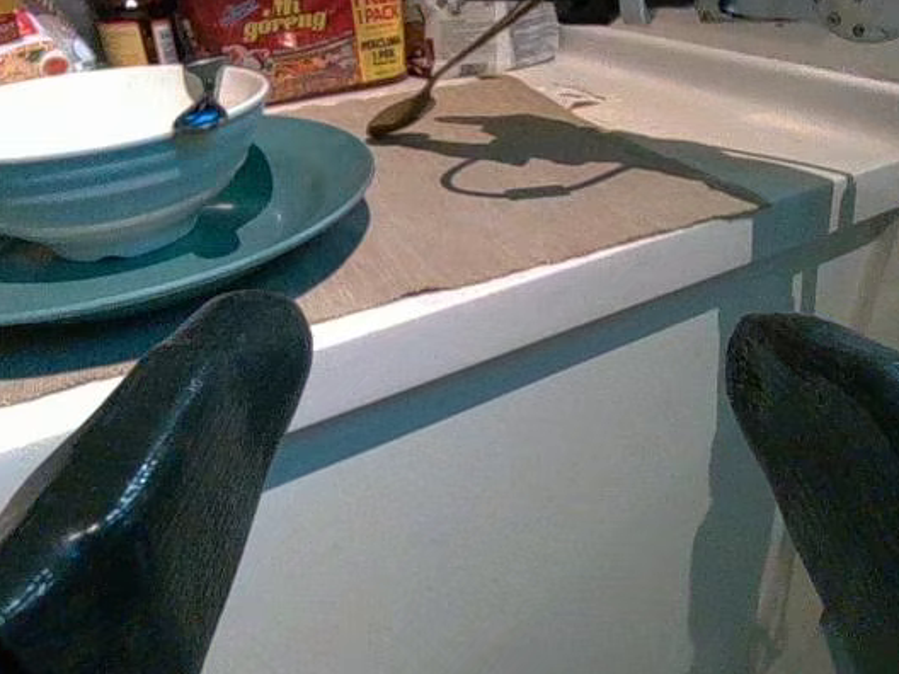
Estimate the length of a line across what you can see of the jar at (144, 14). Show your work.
Physical span ≈ 6.0 cm
Opposite edges: (97, 22), (171, 11)
Apparent span = sqrt((171 - 97)^2 + (22 - 11)^2) = 75 px
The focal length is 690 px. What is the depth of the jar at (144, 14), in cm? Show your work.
Depth = focal length * physical span / apparent span = 690 * 6.0 / 75 = 55.2 cm
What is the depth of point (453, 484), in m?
0.372
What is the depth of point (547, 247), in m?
0.334
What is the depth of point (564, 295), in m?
0.324
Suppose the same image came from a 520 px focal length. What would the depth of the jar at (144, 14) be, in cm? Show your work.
Depth = focal length * physical span / apparent span = 520 * 6.0 / 75 = 41.6 cm
